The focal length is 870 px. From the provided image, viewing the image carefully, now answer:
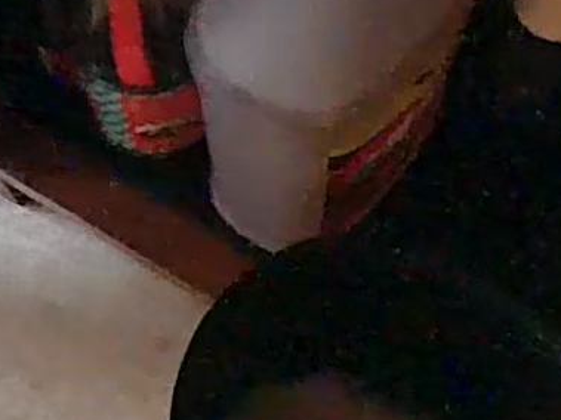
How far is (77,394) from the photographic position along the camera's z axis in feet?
2.252

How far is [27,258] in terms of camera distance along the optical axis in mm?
732

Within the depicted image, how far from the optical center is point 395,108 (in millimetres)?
475

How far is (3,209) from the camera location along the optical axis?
746 millimetres

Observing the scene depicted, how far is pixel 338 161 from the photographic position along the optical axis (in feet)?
1.595

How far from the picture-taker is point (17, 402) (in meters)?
0.687

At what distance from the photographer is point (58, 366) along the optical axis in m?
0.693

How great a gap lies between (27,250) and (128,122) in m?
0.202

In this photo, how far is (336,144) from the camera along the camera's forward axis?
0.465 metres

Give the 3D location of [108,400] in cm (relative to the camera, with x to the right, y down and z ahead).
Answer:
(-13.7, 15.1, 69.4)

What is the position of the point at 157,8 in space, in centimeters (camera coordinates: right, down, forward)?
(-7.3, -11.9, 50.8)

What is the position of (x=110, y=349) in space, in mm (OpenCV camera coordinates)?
(-139, 114, 710)

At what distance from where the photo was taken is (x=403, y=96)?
1.559ft
